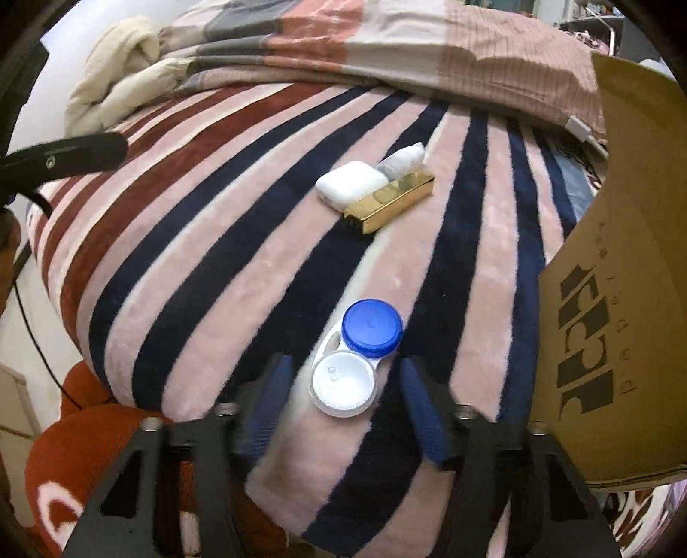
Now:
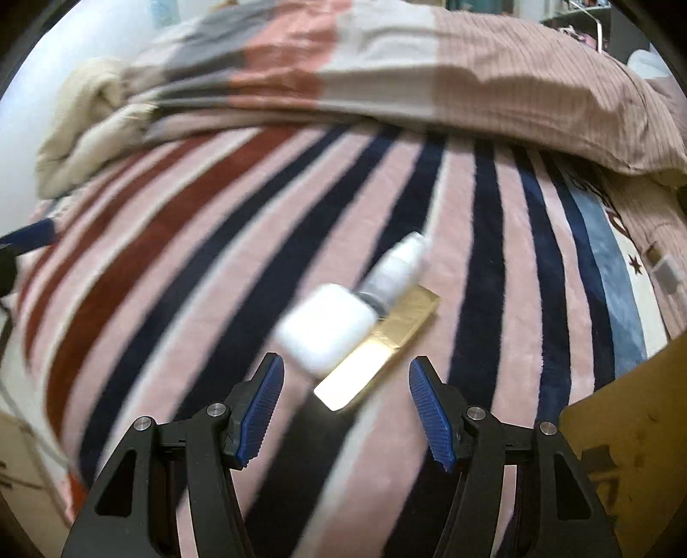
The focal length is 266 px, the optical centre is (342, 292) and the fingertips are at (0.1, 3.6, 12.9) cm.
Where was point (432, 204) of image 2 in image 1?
[431, 138]
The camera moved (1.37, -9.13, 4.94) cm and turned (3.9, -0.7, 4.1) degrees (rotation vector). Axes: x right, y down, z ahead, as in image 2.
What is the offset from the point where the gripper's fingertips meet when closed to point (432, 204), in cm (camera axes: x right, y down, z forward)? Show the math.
In image 1: (431, 138)
Lens distortion: too large to triangulate
Estimated depth ≈ 22.3 cm
Right of the camera ≈ 8.3 cm
Down from the camera ≈ -8.0 cm
Offset = (right, down, depth) − fingertips = (8.3, -8.0, 22.3) − (0.1, 3.6, 12.9) = (8.2, -11.6, 9.4) cm
Is that point where the fingertips would close? no
